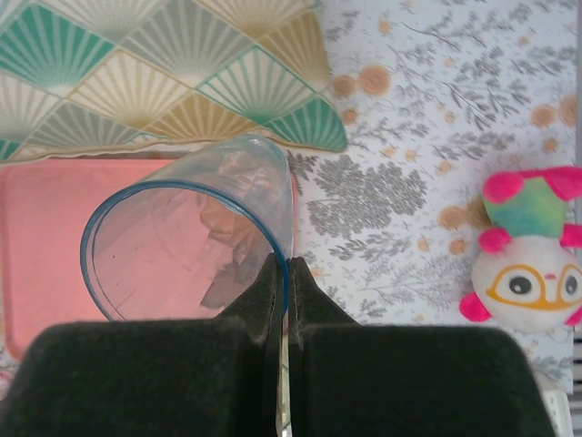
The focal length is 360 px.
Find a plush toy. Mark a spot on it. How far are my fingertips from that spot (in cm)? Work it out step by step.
Where the fingertips would meet: pixel (288, 263), depth ≈ 14.9 cm
Plush toy: pixel (526, 277), depth ≈ 39.1 cm
Ahead = object depth - fingertip depth = 39.1 - 14.9 = 24.2 cm
Right of the fingertips ≈ 25.9 cm
Down from the fingertips ≈ 4.7 cm
Distance = sqrt(ahead^2 + right^2 + down^2) = sqrt(24.2^2 + 25.9^2 + 4.7^2) = 35.8 cm
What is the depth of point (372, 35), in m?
0.448
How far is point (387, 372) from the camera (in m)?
0.032
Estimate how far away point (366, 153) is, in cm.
45.8
